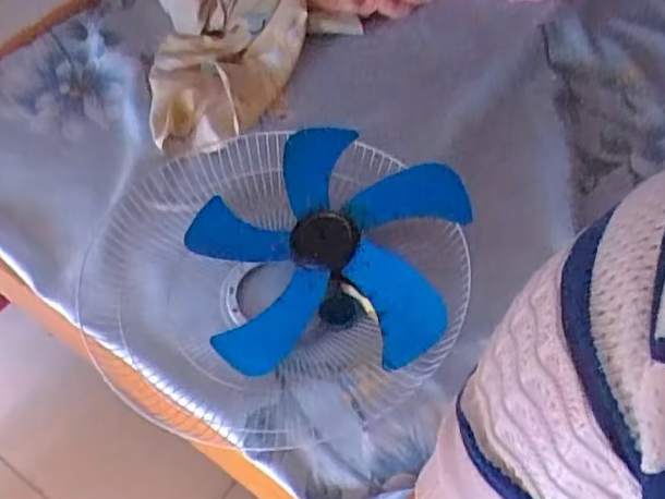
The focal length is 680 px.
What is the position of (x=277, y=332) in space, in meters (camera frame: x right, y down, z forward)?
(-0.061, 0.093, 0.755)

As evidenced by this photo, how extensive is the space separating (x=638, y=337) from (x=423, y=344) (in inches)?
19.62

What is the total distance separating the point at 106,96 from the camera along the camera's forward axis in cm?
104.3

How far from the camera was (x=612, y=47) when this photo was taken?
3.304ft

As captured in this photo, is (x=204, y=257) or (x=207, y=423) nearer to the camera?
(x=207, y=423)

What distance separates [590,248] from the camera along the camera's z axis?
25.7 cm

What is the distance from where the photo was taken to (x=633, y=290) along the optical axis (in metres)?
0.228

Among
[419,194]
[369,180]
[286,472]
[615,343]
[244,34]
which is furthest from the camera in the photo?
[244,34]

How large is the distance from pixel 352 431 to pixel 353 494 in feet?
0.200

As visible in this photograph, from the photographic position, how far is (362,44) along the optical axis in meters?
1.004

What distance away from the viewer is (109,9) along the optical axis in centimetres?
105.4

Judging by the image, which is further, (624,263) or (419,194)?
(419,194)

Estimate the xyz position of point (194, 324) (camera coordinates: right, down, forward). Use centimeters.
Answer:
(-15.8, 8.5, 77.7)

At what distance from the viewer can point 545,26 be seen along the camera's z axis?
3.335 feet

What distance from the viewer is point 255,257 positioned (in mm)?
815

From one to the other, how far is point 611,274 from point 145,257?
2.154ft

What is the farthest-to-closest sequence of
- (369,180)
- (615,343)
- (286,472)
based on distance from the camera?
(369,180) → (286,472) → (615,343)

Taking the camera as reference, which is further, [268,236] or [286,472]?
[268,236]

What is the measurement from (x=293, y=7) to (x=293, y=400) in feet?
1.875

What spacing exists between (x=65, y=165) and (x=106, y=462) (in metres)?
0.485

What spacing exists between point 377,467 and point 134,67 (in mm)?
706

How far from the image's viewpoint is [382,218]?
789mm

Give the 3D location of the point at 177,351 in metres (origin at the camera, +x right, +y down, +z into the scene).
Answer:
(-0.171, 0.112, 0.748)
